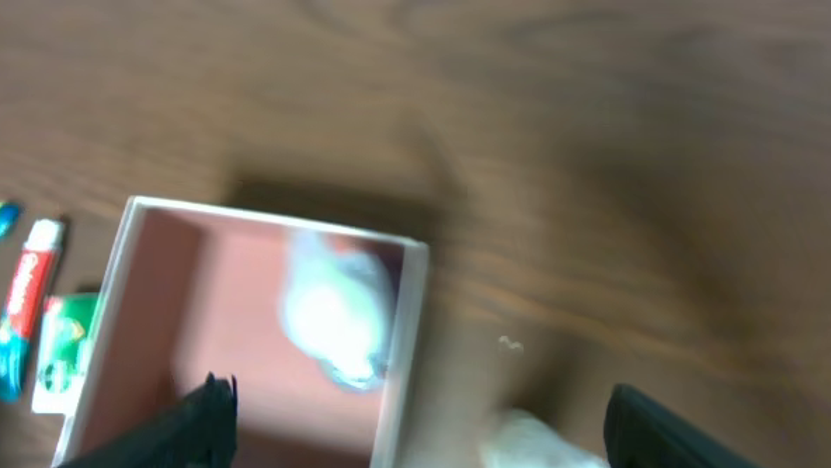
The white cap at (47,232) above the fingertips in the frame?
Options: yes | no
yes
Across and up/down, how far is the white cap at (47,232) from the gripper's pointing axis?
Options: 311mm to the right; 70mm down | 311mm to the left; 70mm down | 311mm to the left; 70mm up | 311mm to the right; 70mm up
311mm to the left; 70mm down
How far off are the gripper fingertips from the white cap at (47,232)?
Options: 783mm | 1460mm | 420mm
420mm
